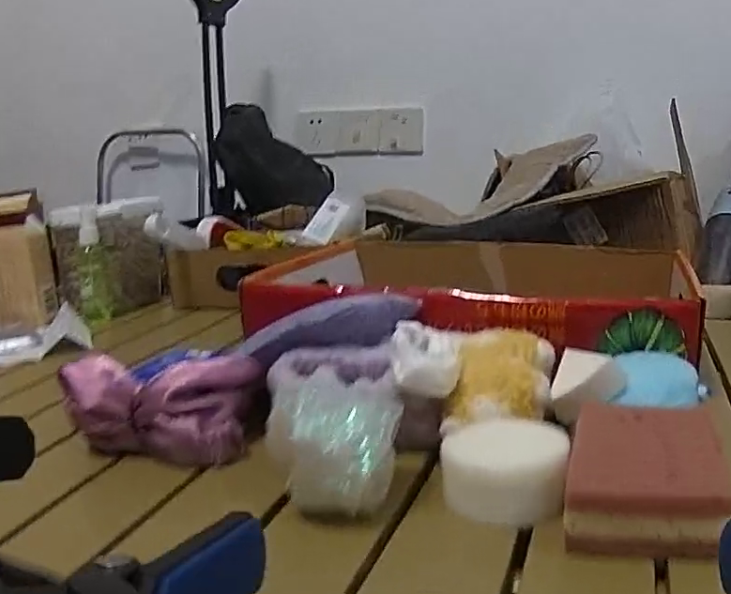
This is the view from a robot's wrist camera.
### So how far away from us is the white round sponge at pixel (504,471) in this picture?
28.6 centimetres

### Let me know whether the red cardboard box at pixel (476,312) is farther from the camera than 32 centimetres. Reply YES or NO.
YES

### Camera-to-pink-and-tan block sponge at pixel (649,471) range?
26.4 centimetres

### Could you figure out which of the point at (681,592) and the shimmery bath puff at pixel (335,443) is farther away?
the shimmery bath puff at pixel (335,443)

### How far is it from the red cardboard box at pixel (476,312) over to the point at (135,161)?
121.7 centimetres

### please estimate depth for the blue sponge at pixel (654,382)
35.2 centimetres

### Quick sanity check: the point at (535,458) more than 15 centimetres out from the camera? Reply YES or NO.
YES

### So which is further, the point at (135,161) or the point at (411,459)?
the point at (135,161)

